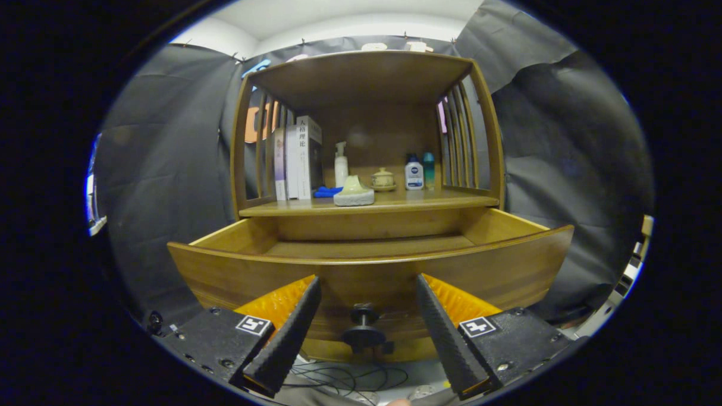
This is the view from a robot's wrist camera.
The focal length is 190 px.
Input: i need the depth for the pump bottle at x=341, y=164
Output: 619mm
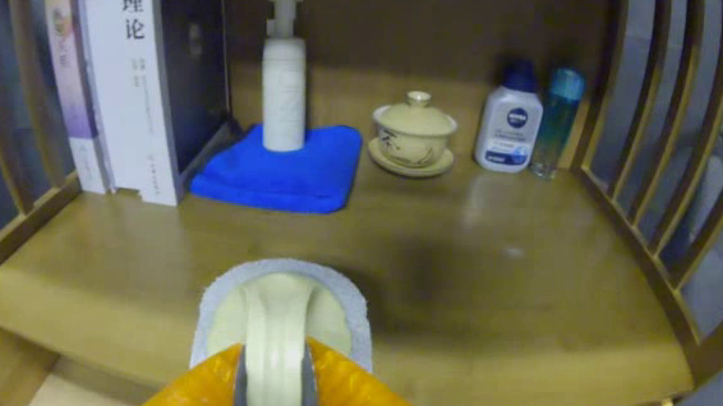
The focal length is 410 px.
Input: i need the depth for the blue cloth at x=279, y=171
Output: 359mm
